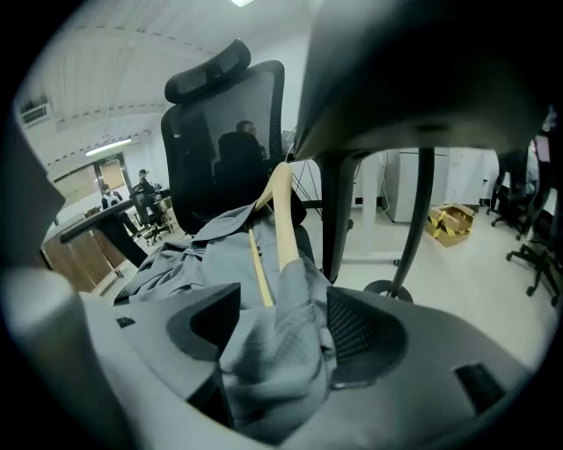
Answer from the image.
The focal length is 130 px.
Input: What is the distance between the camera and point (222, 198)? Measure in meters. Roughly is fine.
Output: 0.40 m
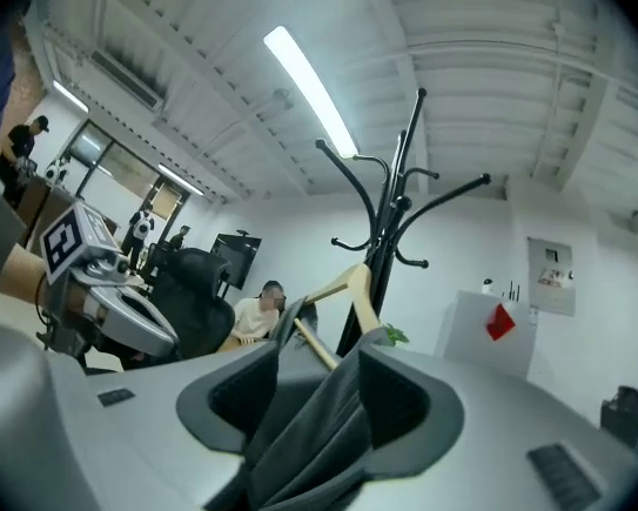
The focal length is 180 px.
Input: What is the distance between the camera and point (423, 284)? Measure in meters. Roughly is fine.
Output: 1.40 m
